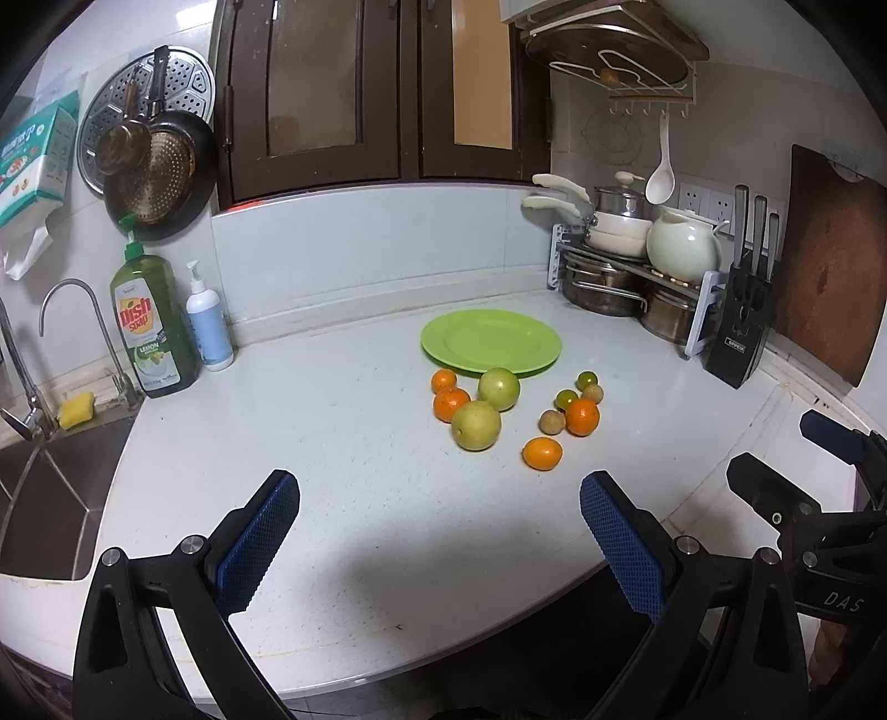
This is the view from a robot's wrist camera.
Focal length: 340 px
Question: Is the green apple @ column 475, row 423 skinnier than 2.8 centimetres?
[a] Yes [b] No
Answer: [b]

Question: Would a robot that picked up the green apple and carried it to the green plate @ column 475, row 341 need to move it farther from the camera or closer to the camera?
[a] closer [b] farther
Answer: [b]

